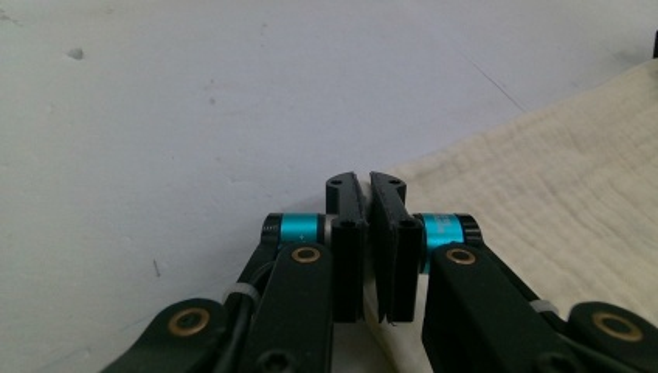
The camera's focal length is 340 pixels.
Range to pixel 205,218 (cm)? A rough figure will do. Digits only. 11
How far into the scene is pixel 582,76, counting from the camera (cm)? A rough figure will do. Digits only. 22
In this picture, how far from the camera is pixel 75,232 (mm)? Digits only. 100
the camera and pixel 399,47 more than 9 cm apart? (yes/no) Yes.
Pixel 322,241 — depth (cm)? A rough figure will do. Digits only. 8
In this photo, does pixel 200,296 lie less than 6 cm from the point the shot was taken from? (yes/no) No.
